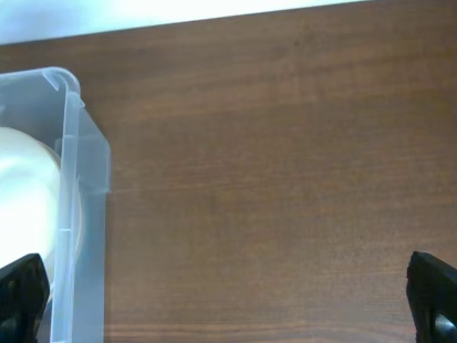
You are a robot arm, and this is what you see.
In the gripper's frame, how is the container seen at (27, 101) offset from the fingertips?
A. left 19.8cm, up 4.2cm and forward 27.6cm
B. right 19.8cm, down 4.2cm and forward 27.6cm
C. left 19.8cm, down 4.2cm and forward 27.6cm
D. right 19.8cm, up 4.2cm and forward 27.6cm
C.
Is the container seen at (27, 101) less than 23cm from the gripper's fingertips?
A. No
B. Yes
A.
